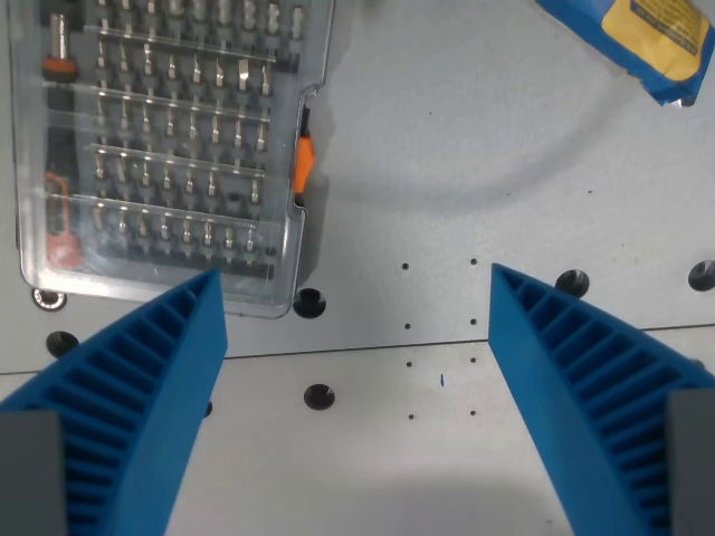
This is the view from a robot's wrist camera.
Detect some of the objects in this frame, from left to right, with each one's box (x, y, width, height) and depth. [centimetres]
clear screwdriver bit case: [8, 0, 325, 317]; 30.7 cm
blue and yellow packet: [536, 0, 179, 105]; 28.5 cm

